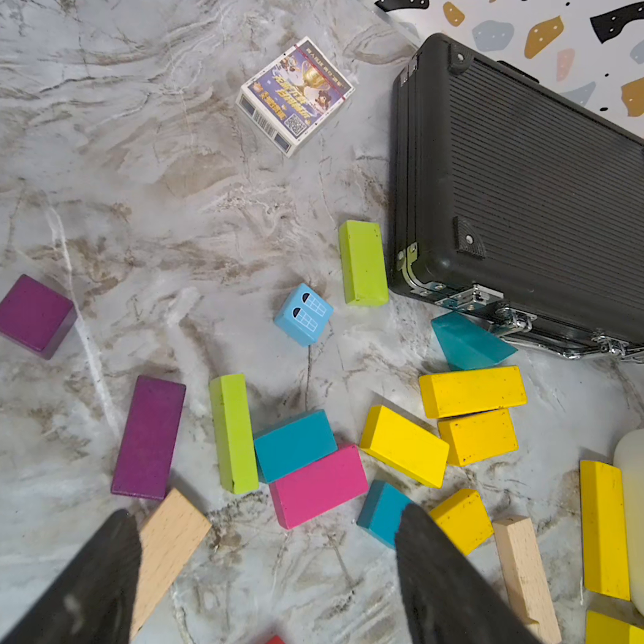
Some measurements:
lateral correction for the pink block @ (317, 483): right
approach-axis distance from fingertips to the pink block @ (317, 483) (centimetres): 11.5
